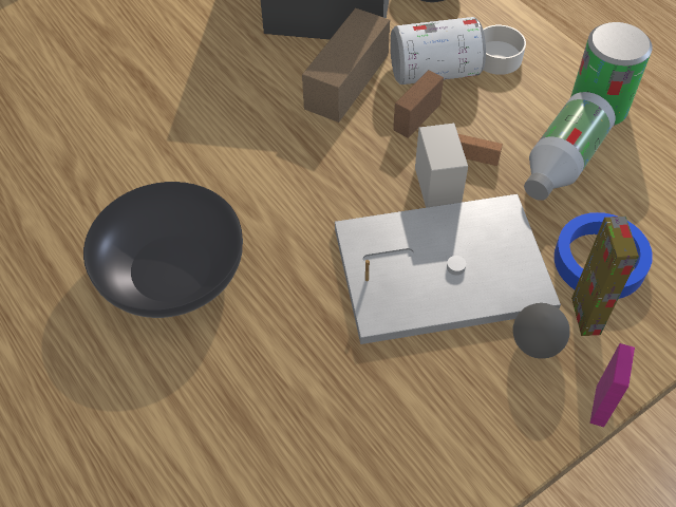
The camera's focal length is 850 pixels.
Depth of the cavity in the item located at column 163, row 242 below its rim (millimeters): 48
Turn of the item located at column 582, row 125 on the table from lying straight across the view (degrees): 56
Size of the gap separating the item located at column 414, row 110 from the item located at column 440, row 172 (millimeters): 48
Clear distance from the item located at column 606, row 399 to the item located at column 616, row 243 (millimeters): 58
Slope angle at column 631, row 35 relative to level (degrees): 0
